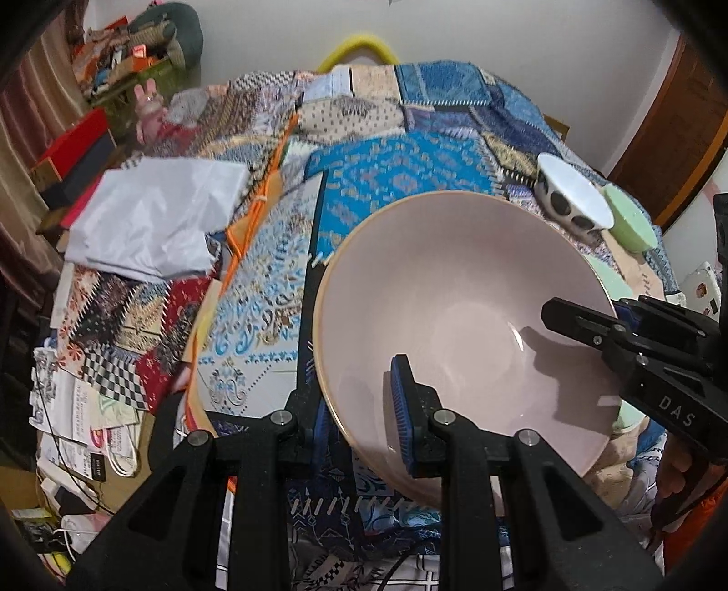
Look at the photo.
depth of the surface at 247,298	24.0 centimetres
the crumpled white sheet at 155,218 camera depth	42.4 centimetres
the surface at 199,112 → the large pink bowl at 464,318 length	91.4 centimetres
closest between the large pink bowl at 464,318 and the surface at 515,97	the large pink bowl at 464,318
